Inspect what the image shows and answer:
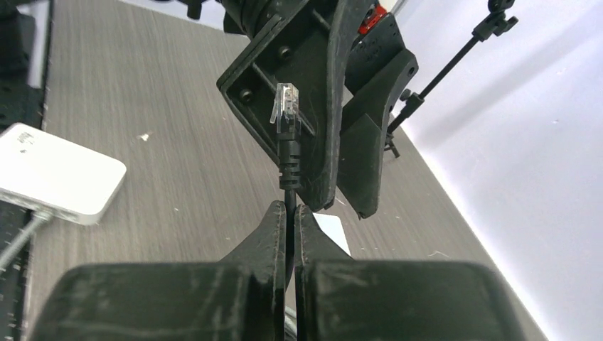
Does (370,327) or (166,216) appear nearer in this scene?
(370,327)

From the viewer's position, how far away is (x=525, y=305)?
0.563 metres

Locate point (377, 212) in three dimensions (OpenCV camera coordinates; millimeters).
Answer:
(135, 64, 518)

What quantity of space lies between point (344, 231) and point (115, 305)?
43.4 cm

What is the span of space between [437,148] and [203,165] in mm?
565

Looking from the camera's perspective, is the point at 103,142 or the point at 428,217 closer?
the point at 103,142

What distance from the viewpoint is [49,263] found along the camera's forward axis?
0.256m

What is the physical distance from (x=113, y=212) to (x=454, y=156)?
0.672 metres

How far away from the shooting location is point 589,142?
516mm

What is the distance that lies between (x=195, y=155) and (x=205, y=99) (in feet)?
0.400

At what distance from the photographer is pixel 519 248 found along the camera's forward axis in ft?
1.935

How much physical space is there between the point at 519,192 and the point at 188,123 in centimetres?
61.7

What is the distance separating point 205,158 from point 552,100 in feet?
2.033

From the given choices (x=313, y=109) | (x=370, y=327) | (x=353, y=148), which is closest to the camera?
(x=370, y=327)

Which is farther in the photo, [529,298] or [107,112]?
[529,298]

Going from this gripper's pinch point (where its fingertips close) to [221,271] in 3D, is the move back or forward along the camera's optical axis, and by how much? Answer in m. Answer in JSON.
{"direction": "back", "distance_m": 0.115}

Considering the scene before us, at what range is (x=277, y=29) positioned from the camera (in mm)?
149

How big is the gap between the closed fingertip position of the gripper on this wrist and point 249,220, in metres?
0.243

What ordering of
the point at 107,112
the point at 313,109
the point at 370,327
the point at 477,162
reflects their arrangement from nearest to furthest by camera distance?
the point at 370,327, the point at 313,109, the point at 107,112, the point at 477,162

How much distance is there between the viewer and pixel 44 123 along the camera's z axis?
1.081 feet

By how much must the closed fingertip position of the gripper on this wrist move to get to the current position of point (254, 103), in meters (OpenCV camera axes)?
(-0.021, -0.057, 0.018)

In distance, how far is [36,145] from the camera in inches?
11.28

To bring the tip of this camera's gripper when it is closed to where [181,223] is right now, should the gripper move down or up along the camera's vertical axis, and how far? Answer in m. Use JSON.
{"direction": "down", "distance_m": 0.036}

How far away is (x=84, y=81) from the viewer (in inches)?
15.30

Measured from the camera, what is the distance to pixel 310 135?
5.89 inches

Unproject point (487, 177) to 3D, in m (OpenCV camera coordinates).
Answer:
(0.398, 0.008, 0.640)

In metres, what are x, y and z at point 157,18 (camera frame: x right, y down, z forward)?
(-0.254, -0.283, 0.552)
